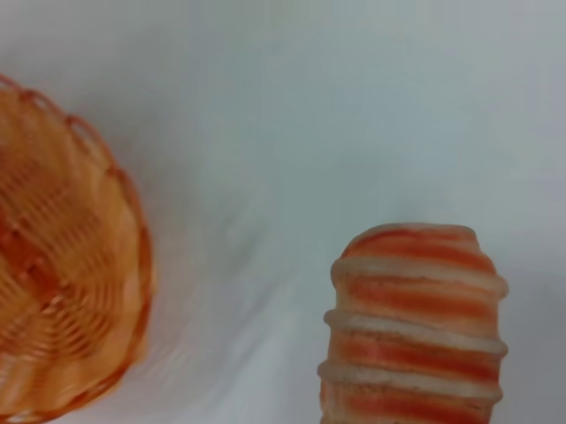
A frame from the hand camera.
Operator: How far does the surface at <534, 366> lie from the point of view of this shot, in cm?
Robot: 25 cm
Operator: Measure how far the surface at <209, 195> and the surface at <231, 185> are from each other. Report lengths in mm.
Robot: 13 mm
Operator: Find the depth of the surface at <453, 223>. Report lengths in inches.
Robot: 11 in
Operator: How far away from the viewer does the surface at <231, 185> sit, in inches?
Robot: 11 in
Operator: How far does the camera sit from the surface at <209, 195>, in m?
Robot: 0.29 m
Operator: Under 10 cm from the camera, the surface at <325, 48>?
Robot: no
